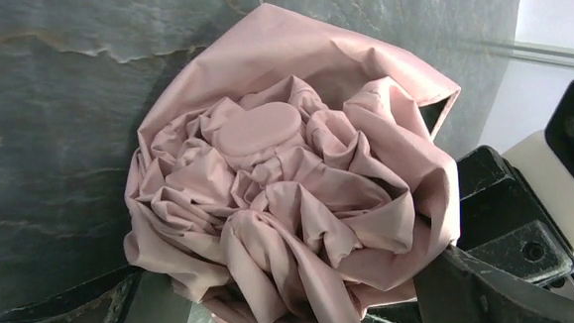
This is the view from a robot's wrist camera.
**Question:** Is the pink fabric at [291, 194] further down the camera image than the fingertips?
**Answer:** no

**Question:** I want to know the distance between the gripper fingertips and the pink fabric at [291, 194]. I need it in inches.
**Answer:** 2.1 in

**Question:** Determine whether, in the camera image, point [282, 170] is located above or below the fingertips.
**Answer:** above

